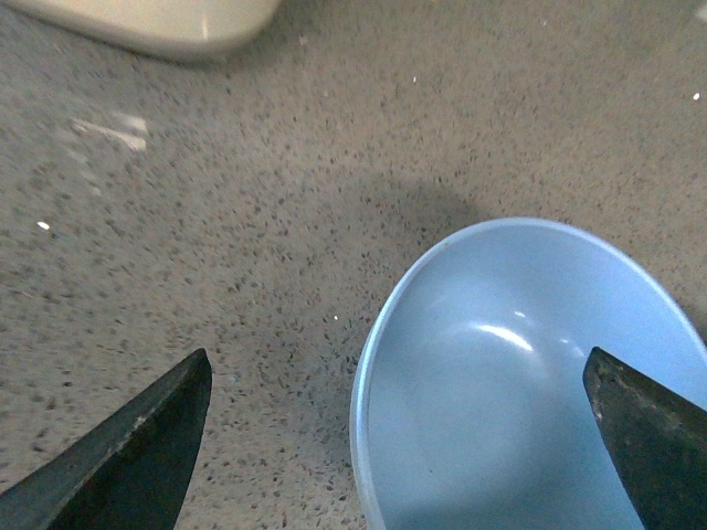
(1) Quick one: in the hand's frame, is the blue bowl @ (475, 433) up or down from the tool line, and how far in mm? Tell me briefly.
Solution: 69 mm down relative to the gripper axis.
(2) Sideways move to line up with the blue bowl, please. Use mm. Tell me briefly.
Solution: Estimate: 38 mm to the right.
(3) What forward distance along the tool axis separates the fingertips from the blue bowl in mm? Tell me briefly.
Solution: Roughly 38 mm.
